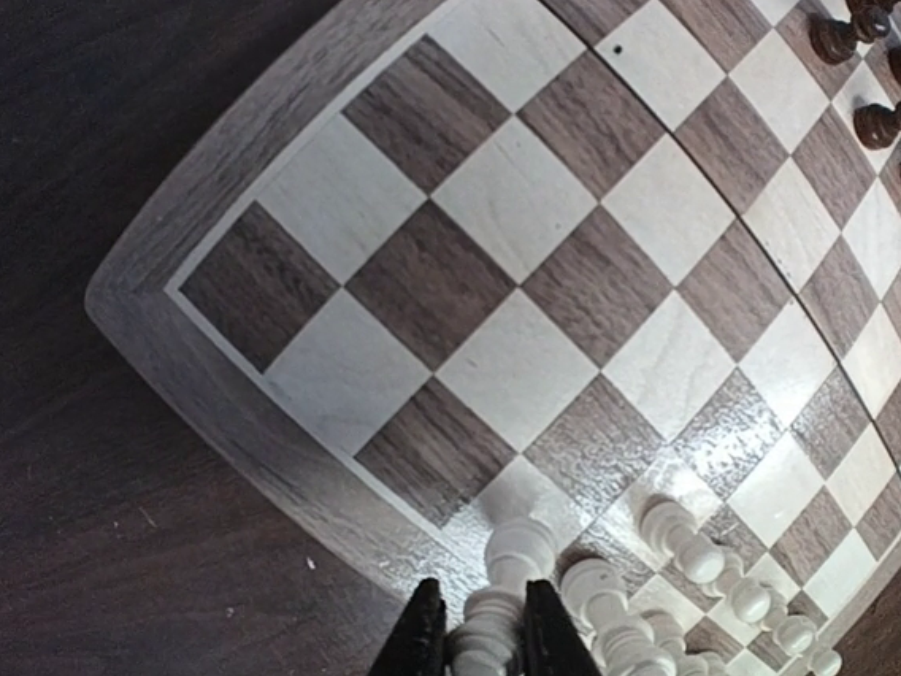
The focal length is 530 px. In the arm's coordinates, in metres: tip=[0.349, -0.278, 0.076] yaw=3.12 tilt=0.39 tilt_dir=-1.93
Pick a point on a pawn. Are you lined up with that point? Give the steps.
Pawn: at (835, 37)
Going straight down, the gripper lands at: (486, 604)
Error right in the image ≈ 0.114 m
Error up in the image ≈ 0.141 m
Image right, in the arm's axes = (cos(yaw), sin(yaw)) = (cos(3.12), sin(3.12)) = (-1.000, 0.022)
Image up, in the arm's axes = (-sin(yaw), cos(yaw)) = (-0.022, -1.000)
Move = error right × image right + error up × image up = 0.114 × (-1.000, 0.022) + 0.141 × (-0.022, -1.000) = (-0.117, -0.138) m
New position = tip + move = (0.349, -0.278) + (-0.117, -0.138) = (0.232, -0.416) m
Distance to move = √((-0.117)² + (-0.138)²) = 0.181 m
Lined up (within 0.02 m)? 0.181 ≥ 0.02, so no
